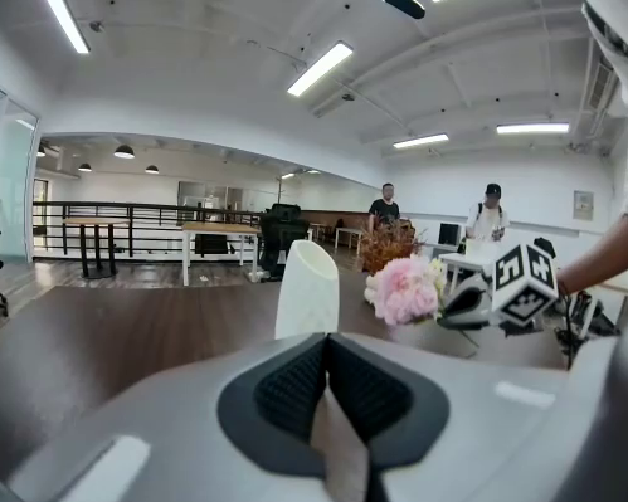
How far does pixel (171, 316) lie from the point of view of this shot in feet? Number only.
Answer:
1.2
Find the real distance, not the image one, between pixel (220, 136) and the tall white vase located at (306, 291). (in feet) Number only.
Answer:
12.0
Estimate, in the real 3D scene, the distance from pixel (315, 122) to pixel (171, 316). (in feet) Number only.
Answer:
14.5
Is the tall white vase located at (306, 291) less than 0.33 ft out from the lens? True or false?
Answer:
false
Give the depth of pixel (384, 150) relative to the camera. (in feet) Number only.
Answer:
15.7
So which is further, pixel (378, 118) or pixel (220, 136)?
Answer:
pixel (378, 118)
